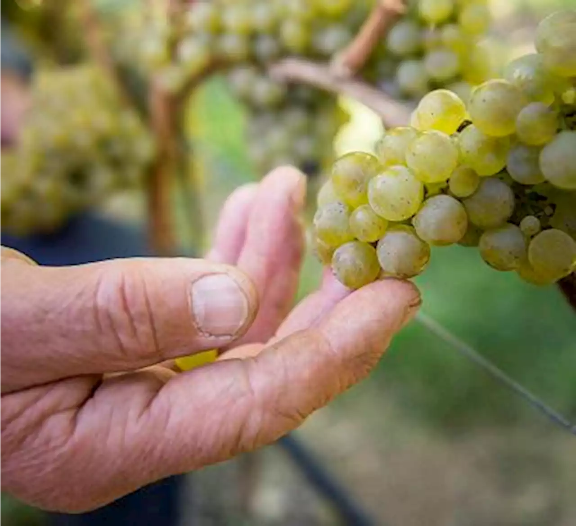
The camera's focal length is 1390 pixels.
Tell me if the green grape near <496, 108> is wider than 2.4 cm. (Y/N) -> N.
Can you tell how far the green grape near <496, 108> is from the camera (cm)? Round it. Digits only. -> 32
